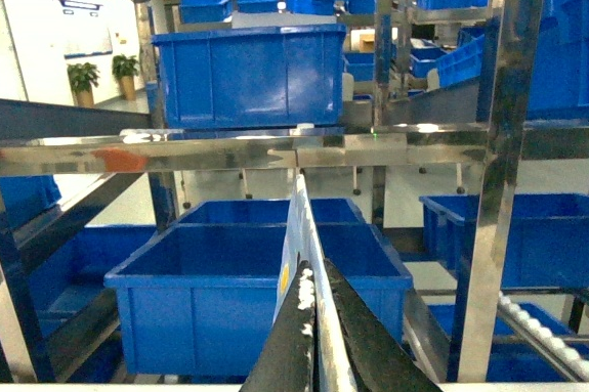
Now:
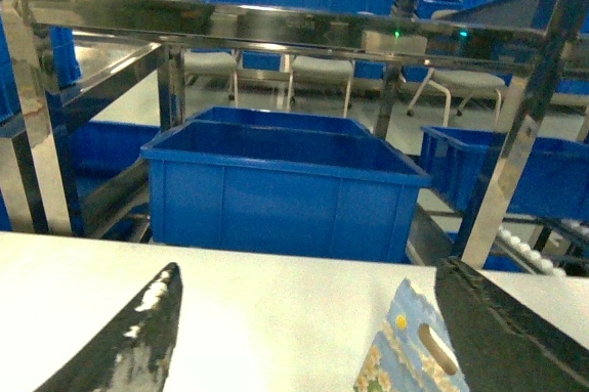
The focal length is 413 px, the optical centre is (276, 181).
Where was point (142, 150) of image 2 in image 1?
[106, 279]
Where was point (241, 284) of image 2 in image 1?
out of view
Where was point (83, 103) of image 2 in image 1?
[56, 229]
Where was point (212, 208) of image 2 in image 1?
[184, 332]
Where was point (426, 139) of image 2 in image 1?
[426, 211]
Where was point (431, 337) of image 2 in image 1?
out of view
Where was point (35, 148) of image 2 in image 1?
out of view
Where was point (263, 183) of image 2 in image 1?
[234, 301]
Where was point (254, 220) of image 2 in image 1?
[230, 341]
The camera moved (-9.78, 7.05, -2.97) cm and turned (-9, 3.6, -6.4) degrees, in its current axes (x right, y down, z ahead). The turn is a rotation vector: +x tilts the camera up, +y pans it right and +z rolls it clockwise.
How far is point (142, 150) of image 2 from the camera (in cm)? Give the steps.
Match in image 1: (106, 279)
Lens distortion: small
With the camera's turn undone = (106, 279) rotated by (9, -3.6, 6.4) degrees = (72, 193)
Shift in x = 72 - 142 = -70 px
Pixels from centre = 72 - 276 = -204 px
Depth = (focal length × move right - pixels from centre × move ahead) / shift = (413 × (-9.78) - (-204) × (-2.97)) / (-70) = (-4039.14 - 605.88) / (-70) = -4645.02 / (-70) = 66.4 cm
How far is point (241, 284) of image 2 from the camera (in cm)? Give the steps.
Match in image 1: out of view, so can't triangulate
Depth ≈ 57.2 cm
